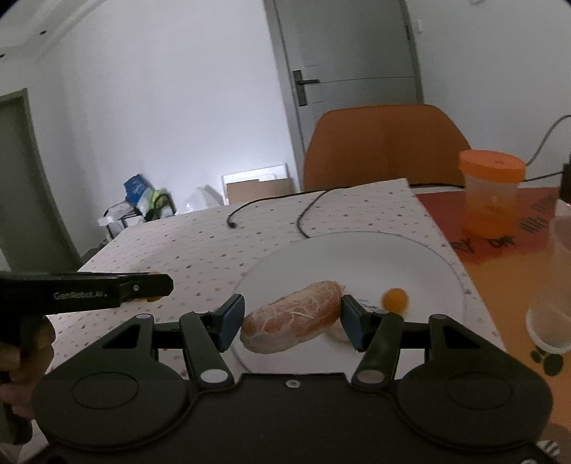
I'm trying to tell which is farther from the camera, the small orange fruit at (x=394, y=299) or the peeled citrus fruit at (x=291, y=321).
The small orange fruit is the farther one.
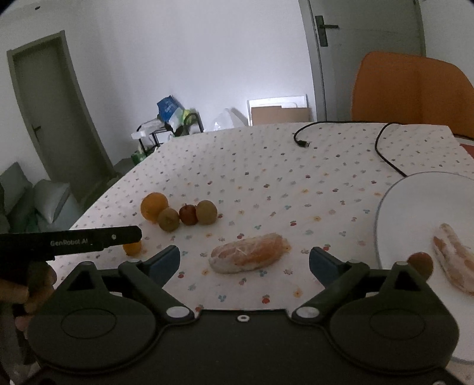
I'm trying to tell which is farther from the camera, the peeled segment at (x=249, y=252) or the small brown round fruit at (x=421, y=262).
The peeled segment is the farther one.
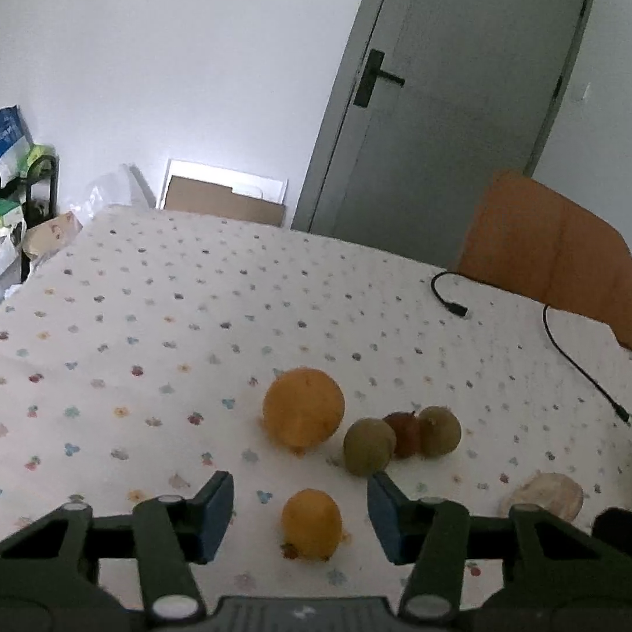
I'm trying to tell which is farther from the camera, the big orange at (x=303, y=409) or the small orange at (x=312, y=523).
The big orange is the farther one.
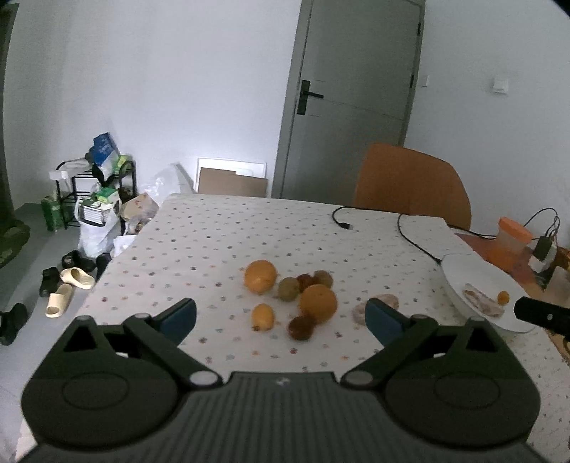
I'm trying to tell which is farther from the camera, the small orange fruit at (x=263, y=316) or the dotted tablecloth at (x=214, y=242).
The dotted tablecloth is the farther one.
